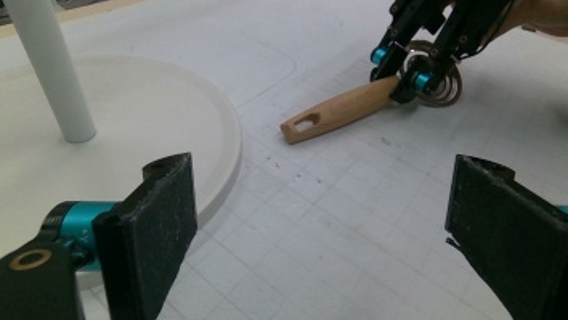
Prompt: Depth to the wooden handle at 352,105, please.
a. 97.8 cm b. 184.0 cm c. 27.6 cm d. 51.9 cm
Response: c. 27.6 cm

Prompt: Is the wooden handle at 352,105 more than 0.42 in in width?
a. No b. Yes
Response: b. Yes

